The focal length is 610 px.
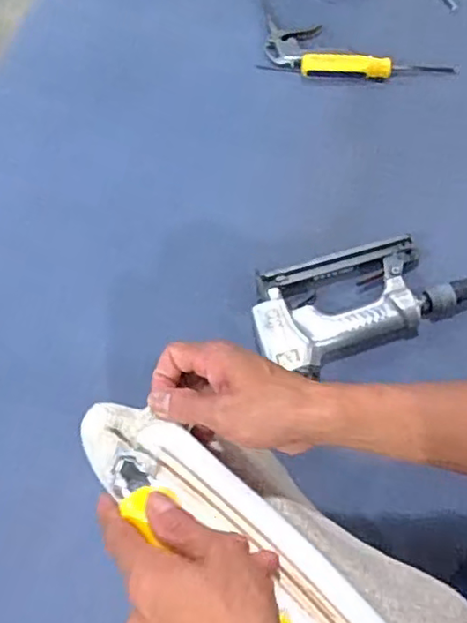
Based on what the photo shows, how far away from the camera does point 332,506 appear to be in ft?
1.991

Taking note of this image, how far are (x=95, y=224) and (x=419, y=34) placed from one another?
1.601ft

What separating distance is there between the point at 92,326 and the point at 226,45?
1.334 feet

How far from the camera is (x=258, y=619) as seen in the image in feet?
1.082

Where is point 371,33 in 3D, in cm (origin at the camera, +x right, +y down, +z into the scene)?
(18.0, -36.3, 75.7)

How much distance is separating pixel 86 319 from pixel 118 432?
284 millimetres

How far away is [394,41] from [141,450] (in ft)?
1.978

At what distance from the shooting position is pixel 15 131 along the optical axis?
0.833 m

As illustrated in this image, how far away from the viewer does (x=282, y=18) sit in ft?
2.585

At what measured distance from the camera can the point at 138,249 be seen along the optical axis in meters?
0.729

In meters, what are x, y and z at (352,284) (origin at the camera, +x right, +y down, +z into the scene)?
(0.131, -0.030, 0.667)

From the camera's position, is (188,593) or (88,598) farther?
(88,598)

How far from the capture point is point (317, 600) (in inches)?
15.92

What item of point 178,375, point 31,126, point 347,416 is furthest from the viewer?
point 31,126

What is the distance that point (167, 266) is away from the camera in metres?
0.710

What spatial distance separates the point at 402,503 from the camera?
59.5 centimetres

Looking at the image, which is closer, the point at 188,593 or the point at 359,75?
the point at 188,593

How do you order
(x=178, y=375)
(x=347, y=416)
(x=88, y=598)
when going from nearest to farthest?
(x=347, y=416)
(x=178, y=375)
(x=88, y=598)

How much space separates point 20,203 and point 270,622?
0.621 meters

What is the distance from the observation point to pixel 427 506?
1.932 ft

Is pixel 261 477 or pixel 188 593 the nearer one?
pixel 188 593

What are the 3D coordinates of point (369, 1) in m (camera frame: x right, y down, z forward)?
(0.185, -0.422, 0.784)

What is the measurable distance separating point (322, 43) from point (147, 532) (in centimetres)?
63.4
